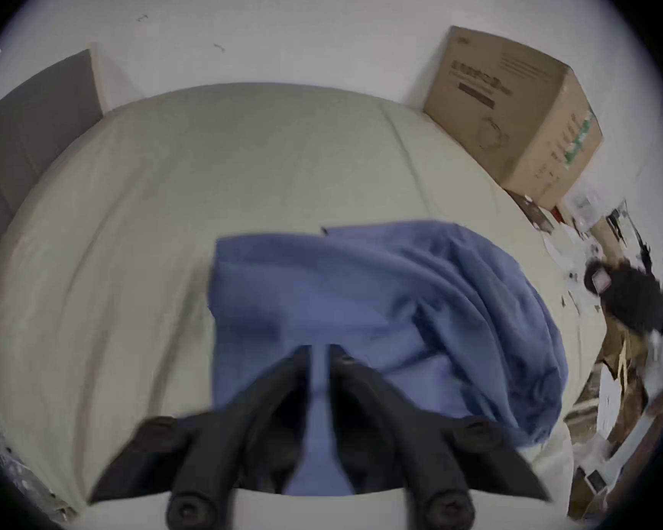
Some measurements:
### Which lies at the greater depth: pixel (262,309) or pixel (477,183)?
pixel (477,183)

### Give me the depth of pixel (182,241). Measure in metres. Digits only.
0.200

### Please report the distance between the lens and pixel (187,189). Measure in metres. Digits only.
0.240

